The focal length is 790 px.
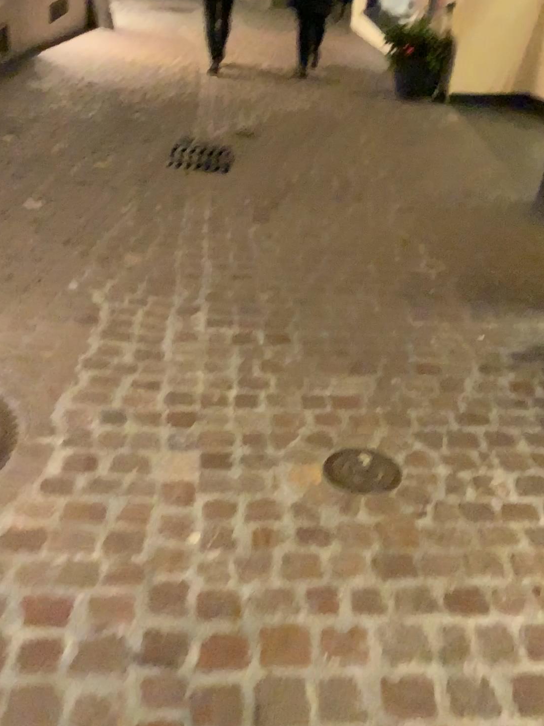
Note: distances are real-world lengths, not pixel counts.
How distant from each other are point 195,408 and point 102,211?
1741 mm

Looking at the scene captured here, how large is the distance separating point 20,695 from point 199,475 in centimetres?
73

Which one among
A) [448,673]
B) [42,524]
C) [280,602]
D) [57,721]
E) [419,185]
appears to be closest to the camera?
[57,721]

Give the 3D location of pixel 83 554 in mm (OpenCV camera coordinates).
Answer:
(-405, 411, 1701)

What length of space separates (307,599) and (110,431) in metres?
0.78

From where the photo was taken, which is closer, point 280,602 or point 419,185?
point 280,602

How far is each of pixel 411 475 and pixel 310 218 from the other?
6.76 feet

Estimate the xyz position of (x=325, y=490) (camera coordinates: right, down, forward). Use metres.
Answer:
(0.13, 0.32, 1.96)

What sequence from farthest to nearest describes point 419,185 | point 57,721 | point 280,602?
point 419,185, point 280,602, point 57,721

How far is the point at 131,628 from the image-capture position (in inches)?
60.2

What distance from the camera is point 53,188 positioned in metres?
3.90

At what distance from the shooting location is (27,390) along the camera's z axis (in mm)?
2268

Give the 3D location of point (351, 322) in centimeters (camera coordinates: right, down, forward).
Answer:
(29, -14, 281)

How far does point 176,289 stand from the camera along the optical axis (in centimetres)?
298

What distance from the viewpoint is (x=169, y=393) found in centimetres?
232

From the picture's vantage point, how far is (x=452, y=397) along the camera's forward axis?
240cm

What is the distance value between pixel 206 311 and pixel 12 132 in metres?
2.54

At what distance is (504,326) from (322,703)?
1818 millimetres

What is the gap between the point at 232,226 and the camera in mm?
3664

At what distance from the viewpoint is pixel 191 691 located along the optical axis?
1.41 meters

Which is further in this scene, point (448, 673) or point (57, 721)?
point (448, 673)

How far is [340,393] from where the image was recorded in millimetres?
2380
